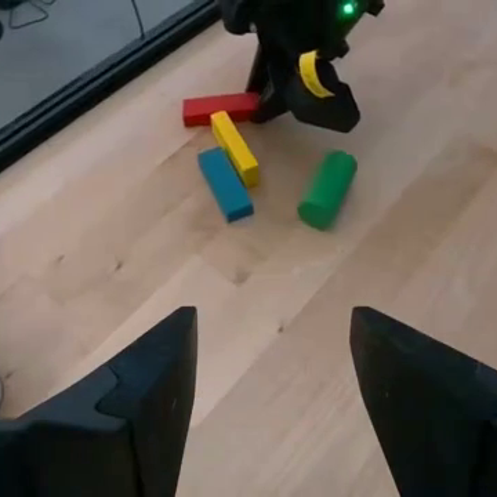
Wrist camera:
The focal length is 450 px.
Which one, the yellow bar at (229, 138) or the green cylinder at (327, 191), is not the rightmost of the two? the yellow bar
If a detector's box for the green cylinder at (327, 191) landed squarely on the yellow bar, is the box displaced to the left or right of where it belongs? left
